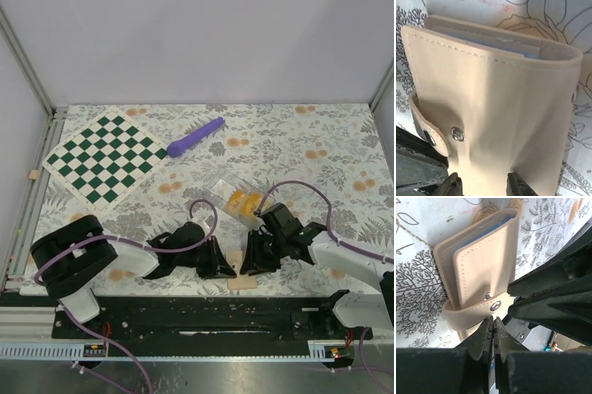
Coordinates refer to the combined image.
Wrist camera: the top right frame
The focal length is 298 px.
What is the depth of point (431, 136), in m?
0.15
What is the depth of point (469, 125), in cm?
14.2
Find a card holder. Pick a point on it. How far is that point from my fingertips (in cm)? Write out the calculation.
Where the fingertips would meet: pixel (484, 179), depth ≈ 14.9 cm
Card holder: pixel (501, 98), depth ≈ 12.1 cm
Ahead = object depth − fingertip depth = 12.1 − 14.9 = -2.8 cm
Right of the fingertips ≈ 0.7 cm
Down from the fingertips ≈ -3.6 cm
Straight-line distance = √(ahead² + right² + down²) = √((-2.8)² + 0.7² + (-3.6)²) = 4.6 cm
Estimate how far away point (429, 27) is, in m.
0.14
